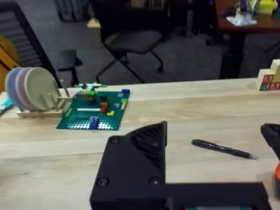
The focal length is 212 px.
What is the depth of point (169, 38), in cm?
319.3
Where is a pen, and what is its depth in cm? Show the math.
Location: (224, 149)
Edges: (192, 141), (256, 157)
Size in the image = sqrt((256 - 192)**2 + (157 - 141)**2) = 66 px
Real size ~ 14.1 cm
Depth = focal length * real size / size in the image = 212 * 14.1 / 66 = 45.3 cm
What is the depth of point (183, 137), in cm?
51.1
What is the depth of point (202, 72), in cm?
242.0
